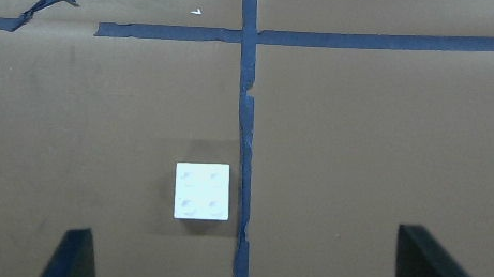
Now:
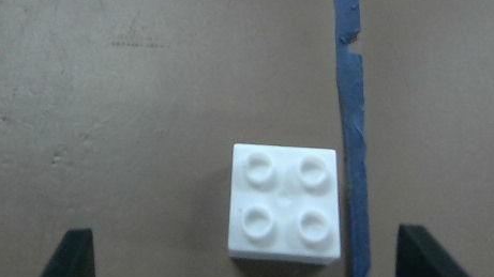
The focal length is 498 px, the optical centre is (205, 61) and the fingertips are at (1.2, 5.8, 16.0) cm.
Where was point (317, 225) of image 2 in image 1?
[217, 205]
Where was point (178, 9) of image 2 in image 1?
[145, 70]
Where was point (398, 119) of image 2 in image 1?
[272, 137]
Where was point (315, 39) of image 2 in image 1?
[227, 87]
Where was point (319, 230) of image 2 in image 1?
[218, 208]
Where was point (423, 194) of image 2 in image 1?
[282, 179]
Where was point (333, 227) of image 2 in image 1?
[224, 206]
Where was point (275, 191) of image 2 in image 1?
[197, 189]
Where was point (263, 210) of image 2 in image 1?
[190, 198]
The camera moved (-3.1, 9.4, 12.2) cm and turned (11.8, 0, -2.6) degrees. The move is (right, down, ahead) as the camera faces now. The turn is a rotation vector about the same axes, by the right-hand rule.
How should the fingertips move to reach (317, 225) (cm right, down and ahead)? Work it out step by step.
In image 1: (217, 205)
Lens distortion: small
Corrected for the turn = (217, 205) rotated by (-11.8, 0, 2.6) degrees = (208, 325)
Shift in x = 208 - 317 = -109 px
Pixels from centre = 208 - 205 = 3 px
Depth = (focal length * move right - pixels from centre * move ahead) / shift = (498 * (-3.1) - 3 * 12.2) / (-109) = (-1543.8 - 36.6) / (-109) = -1580.4 / (-109) = 14.5 cm
Right of the camera = (x - centre x) * depth / focal length = (317 - 205) * 14.5 / 498 = 3.3 cm
Down from the camera = (y - centre y) * depth / focal length = (225 - 61) * 14.5 / 498 = 4.8 cm
From the fingertips = (right, down, depth) - fingertips = (3.3, 4.8, 14.5) - (1.2, 5.8, 16.0) = (2.1, -1.0, -1.5) cm
If I closed now, would that point be between the fingertips? maybe
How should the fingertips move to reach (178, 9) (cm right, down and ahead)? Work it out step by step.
In image 1: (145, 70)
Lens distortion: small
Corrected for the turn = (145, 70) rotated by (-11.8, 0, 2.6) degrees = (141, 172)
Shift in y = 172 - 9 = 163 px
Pixels from centre = 172 - 61 = 111 px
Depth = (focal length * move down - pixels from centre * move ahead) / shift = (498 * 9.4 - 111 * 12.2) / 163 = (4681.2 - 1354.2) / 163 = 3327 / 163 = 20.4 cm
Right of the camera = (x - centre x) * depth / focal length = (178 - 205) * 20.4 / 498 = -1.1 cm
Down from the camera = (y - centre y) * depth / focal length = (9 - 61) * 20.4 / 498 = -2.1 cm
From the fingertips = (right, down, depth) - fingertips = (-1.1, -2.1, 20.4) - (1.2, 5.8, 16.0) = (-2.3, -7.9, 4.4) cm
If I closed now, would that point be between the fingertips? no
